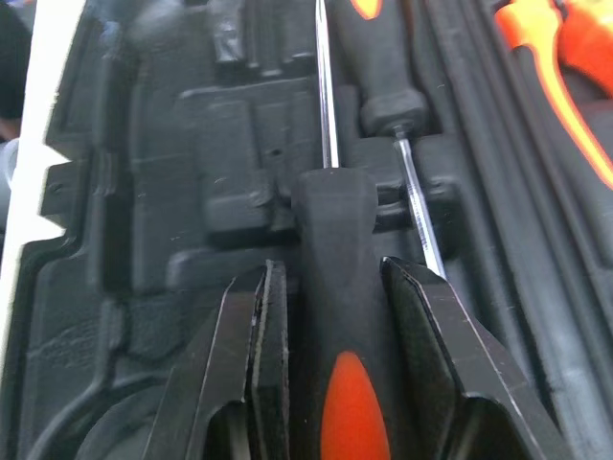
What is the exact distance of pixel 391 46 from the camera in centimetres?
14.0

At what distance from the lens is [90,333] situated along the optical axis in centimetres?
11.1

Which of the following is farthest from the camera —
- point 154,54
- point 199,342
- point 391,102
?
point 154,54

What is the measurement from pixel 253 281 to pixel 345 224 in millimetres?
26

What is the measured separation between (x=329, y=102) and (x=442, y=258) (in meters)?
0.07

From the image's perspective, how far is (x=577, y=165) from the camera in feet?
0.37

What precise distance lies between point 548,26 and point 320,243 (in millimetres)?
124

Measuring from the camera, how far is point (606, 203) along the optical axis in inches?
4.23

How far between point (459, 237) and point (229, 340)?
3.39 inches

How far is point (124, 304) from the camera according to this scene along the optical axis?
0.12 metres

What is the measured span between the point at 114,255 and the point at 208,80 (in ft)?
0.30

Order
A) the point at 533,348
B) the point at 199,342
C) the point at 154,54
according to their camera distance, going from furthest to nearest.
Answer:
the point at 154,54 → the point at 533,348 → the point at 199,342

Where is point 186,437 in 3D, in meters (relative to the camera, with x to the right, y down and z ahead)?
(-0.017, 0.029, 0.052)

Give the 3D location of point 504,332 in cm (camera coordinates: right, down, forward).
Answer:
(5.6, 2.8, 10.4)

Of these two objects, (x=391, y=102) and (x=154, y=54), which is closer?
(x=391, y=102)

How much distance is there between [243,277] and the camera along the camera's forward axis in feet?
0.28

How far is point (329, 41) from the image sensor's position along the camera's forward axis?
0.15m

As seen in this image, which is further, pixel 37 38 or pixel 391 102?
pixel 37 38

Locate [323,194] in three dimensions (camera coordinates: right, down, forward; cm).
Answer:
(0.4, -1.0, 9.7)

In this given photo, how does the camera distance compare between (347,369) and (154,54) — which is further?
(154,54)

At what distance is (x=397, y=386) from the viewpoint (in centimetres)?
7.4

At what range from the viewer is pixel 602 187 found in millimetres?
109

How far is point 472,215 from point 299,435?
0.08 meters
